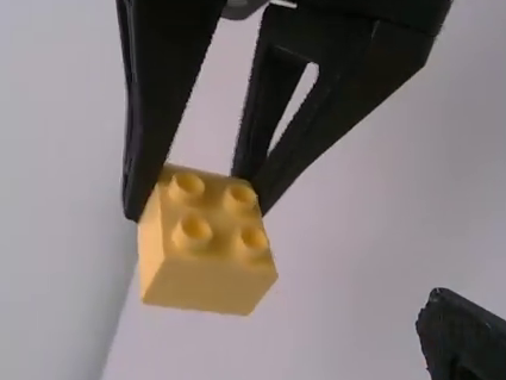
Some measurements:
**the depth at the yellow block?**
~4.5 inches.

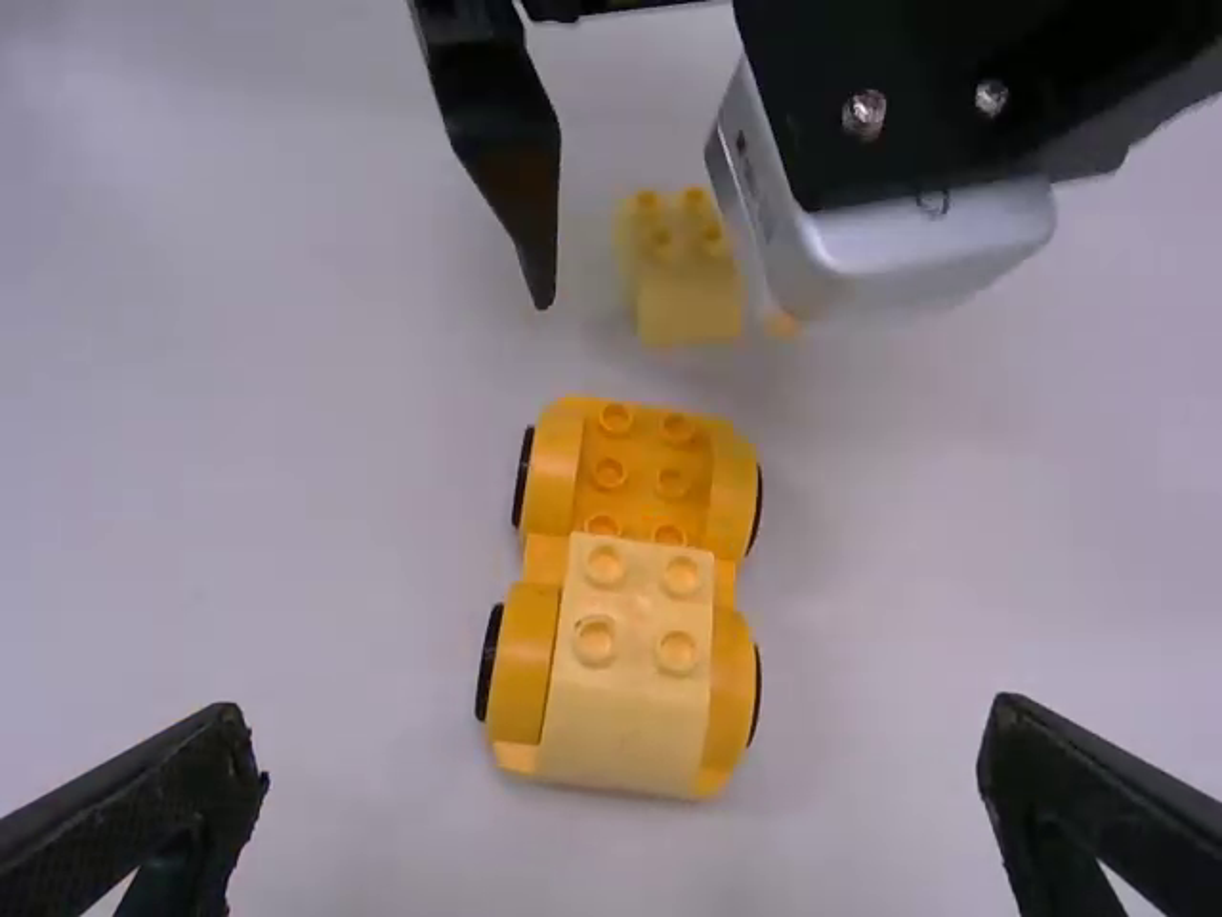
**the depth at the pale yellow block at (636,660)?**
~5.9 inches.

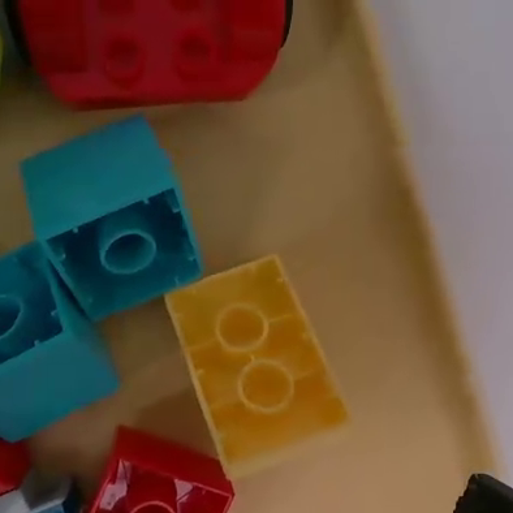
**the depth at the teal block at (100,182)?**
~4.4 inches.

